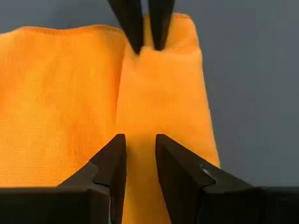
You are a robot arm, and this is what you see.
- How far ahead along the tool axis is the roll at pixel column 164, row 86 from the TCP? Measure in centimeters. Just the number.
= 3.1
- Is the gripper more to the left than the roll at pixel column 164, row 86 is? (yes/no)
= yes
